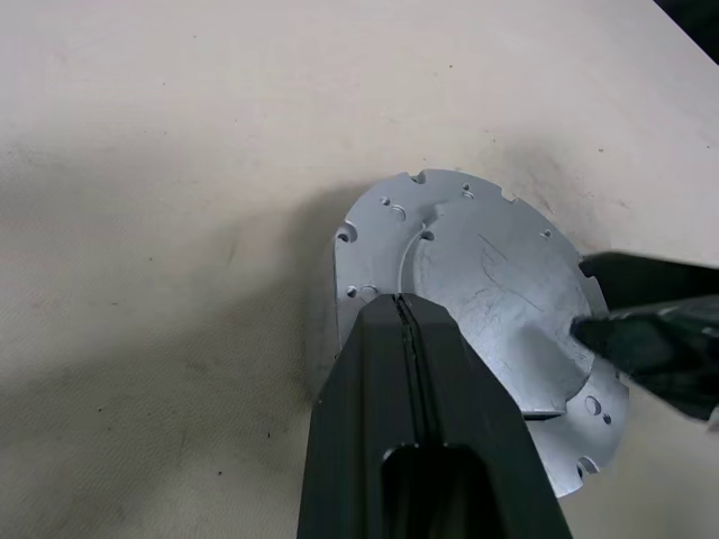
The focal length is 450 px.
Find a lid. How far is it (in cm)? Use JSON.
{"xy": [484, 303], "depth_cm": 11.5}
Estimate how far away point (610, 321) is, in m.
0.118
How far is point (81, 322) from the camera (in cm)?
11.1
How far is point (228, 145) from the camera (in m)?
0.155
